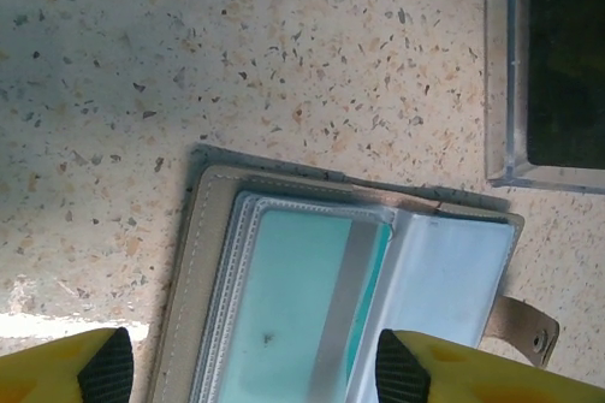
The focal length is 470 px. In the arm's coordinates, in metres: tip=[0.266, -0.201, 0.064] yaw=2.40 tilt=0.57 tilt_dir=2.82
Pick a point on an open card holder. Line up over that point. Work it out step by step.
Open card holder: at (184, 291)
Spot straight below the gripper: (164, 258)
Offset right in the picture: about 0.003 m
Offset up in the picture: about -0.009 m
Picture right, in the arm's axes = (cos(yaw), sin(yaw)) = (cos(2.40), sin(2.40)) = (-0.737, 0.675)
Picture up, in the arm's axes = (-sin(yaw), cos(yaw)) = (-0.675, -0.737)
Move = offset right * picture right + offset up * picture up = 0.003 * (-0.737, 0.675) + (-0.009) * (-0.675, -0.737) = (0.004, 0.009) m
Target = tip + move = (0.266, -0.201) + (0.004, 0.009) = (0.270, -0.192) m
Length of the move = sqrt(0.004^2 + 0.009^2) = 0.010 m
Already lined up (within 0.02 m)? 0.010 < 0.02, so yes
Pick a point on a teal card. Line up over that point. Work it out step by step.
Teal card: at (295, 339)
Spot straight below the gripper: (164, 258)
Offset right in the picture: about 0.038 m
Offset up in the picture: about -0.031 m
Picture right, in the arm's axes = (cos(yaw), sin(yaw)) = (cos(2.40), sin(2.40)) = (-0.737, 0.675)
Picture up, in the arm's axes = (-sin(yaw), cos(yaw)) = (-0.675, -0.737)
Move = offset right * picture right + offset up * picture up = 0.038 * (-0.737, 0.675) + (-0.031) * (-0.675, -0.737) = (-0.007, 0.048) m
Target = tip + move = (0.266, -0.201) + (-0.007, 0.048) = (0.259, -0.153) m
Length of the move = sqrt((-0.007)^2 + 0.048^2) = 0.049 m
Already lined up (within 0.02 m)? 0.049 >= 0.02, so no
